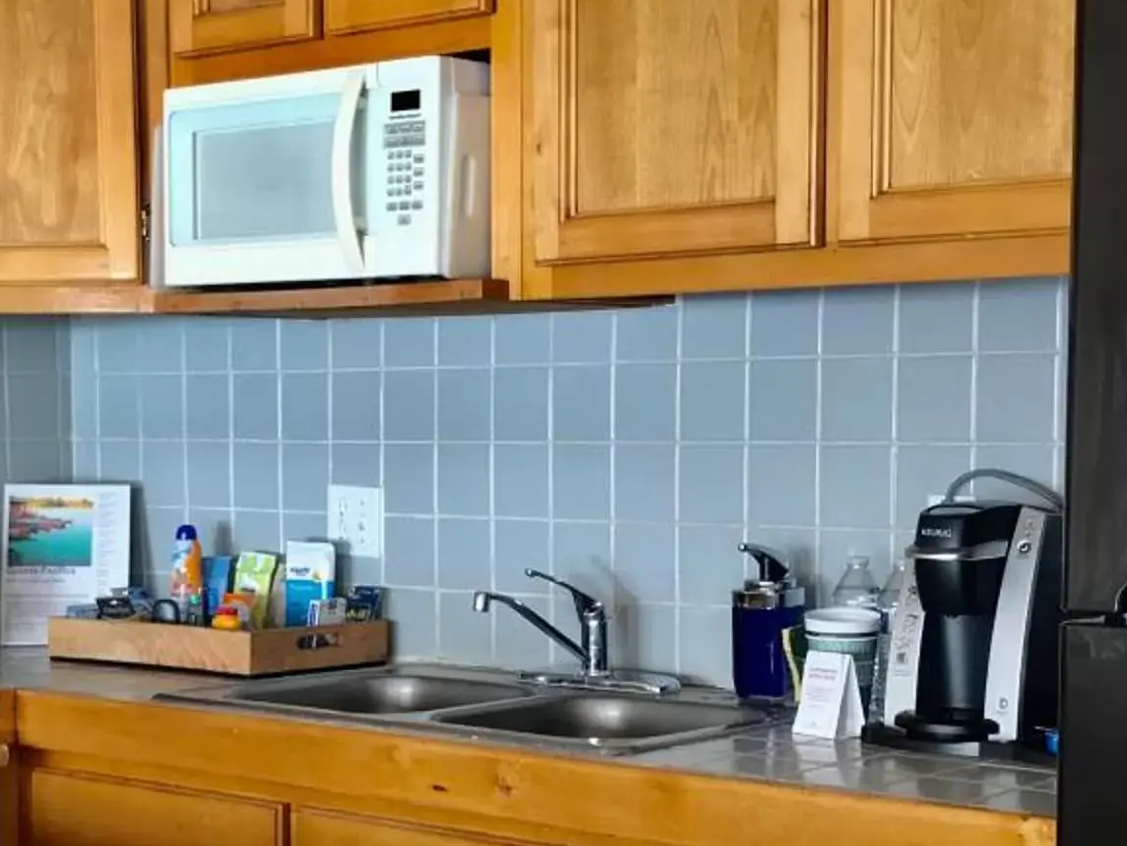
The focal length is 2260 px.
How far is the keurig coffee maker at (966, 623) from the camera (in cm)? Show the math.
Endpoints: (966, 496), (966, 743)
Actual size ≈ 29.0 cm
Size in pixels = 743 − 496 = 247 px
Distance = focal length × actual size ÷ size in pixels = 2260 × 29.0 ÷ 247 = 265.3 cm
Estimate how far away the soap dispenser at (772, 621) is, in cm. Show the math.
Endpoints: (770, 549), (747, 701)
Actual size ≈ 20.5 cm
Size in pixels = √((770 − 747)² + (701 − 549)²) = 154 px
Distance = focal length × actual size ÷ size in pixels = 2260 × 20.5 ÷ 154 = 300.8 cm
